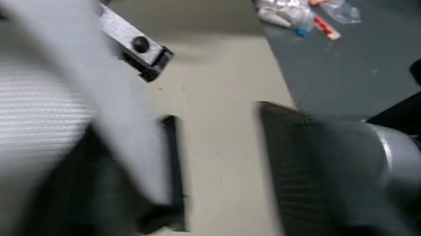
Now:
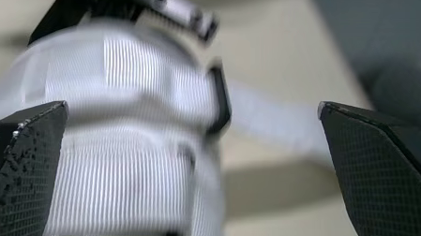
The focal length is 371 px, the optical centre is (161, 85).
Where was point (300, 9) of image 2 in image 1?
[258, 55]
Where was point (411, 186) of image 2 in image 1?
on the gripper
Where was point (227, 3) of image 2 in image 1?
[176, 34]
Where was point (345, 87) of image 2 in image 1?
hidden
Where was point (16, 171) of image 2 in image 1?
on the gripper
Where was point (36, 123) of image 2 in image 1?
on the gripper
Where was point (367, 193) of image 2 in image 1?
on the gripper
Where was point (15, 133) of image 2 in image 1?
on the gripper
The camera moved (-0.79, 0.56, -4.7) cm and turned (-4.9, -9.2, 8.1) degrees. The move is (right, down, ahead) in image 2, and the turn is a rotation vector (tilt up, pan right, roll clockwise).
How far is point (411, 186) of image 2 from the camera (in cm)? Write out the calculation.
Match in image 1: it moves with the camera, so can't triangulate
Depth ≈ 6.4 cm
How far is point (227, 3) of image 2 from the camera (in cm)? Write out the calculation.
Match in image 1: (176, 34)
Lens distortion: small
Corrected for the turn = (176, 34) rotated by (4.9, 9.2, -8.1) degrees = (227, -6)
Disparity in y = -6 - 3 = -9 px, too small to triangulate
Depth ≈ 25.7 cm
